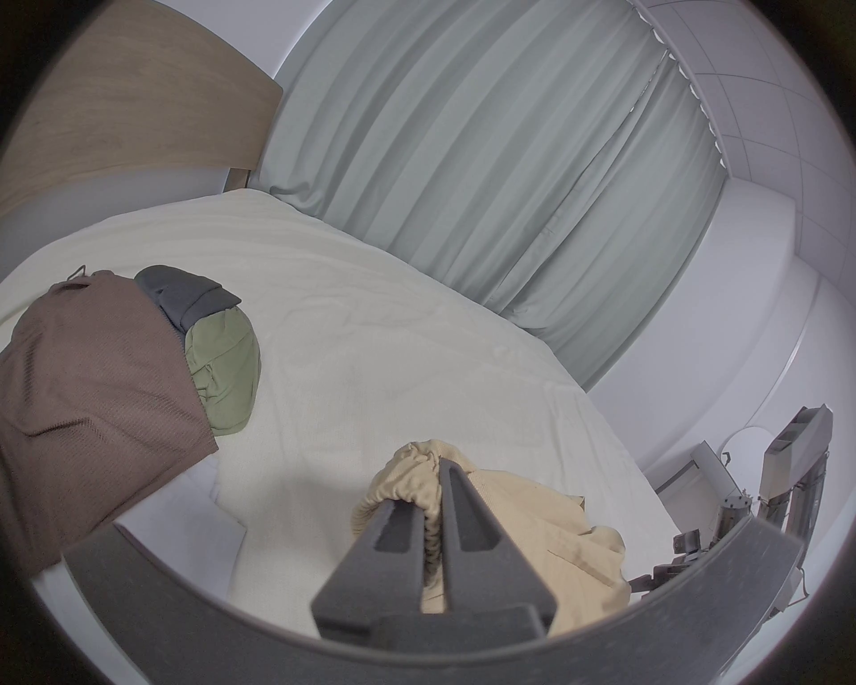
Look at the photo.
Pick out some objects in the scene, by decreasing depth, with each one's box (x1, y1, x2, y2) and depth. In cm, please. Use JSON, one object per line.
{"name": "white cloth", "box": [0, 190, 679, 635], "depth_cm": 38.1}
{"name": "green cap", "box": [185, 307, 261, 435], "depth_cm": 18.9}

